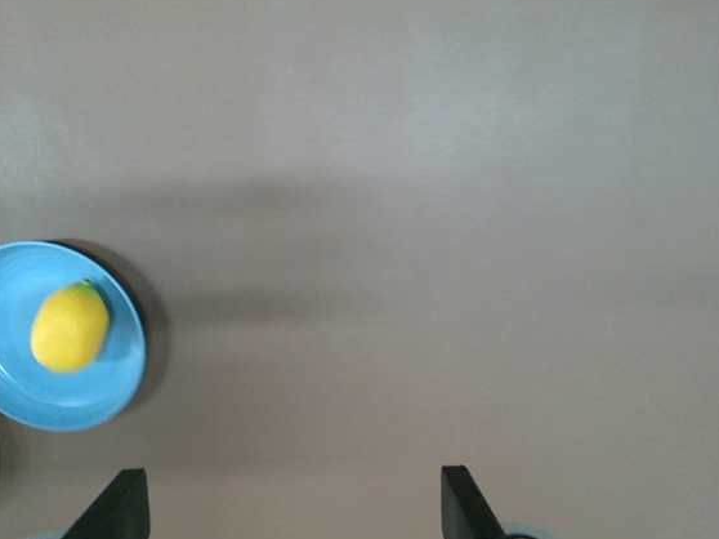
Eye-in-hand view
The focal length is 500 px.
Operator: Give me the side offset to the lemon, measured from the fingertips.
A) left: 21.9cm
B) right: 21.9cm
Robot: A
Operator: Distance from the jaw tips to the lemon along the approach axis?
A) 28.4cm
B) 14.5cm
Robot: A
